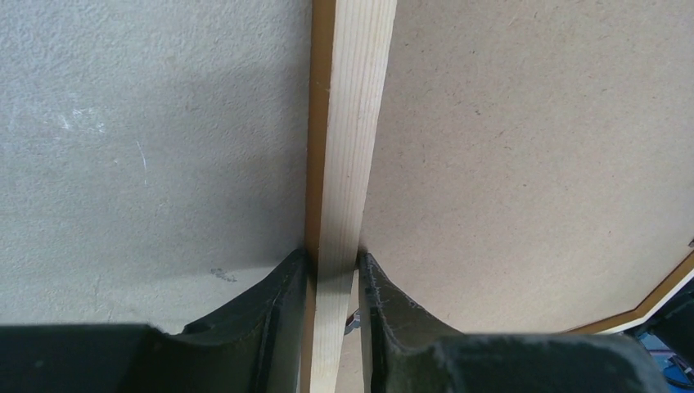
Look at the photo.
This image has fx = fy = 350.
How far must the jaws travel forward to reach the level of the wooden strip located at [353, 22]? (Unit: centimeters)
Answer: Depth-wise, along the approach, the wooden strip located at [353, 22] lies in front of the fingers by 1.2 centimeters.
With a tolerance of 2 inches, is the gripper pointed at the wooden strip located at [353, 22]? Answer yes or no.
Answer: No
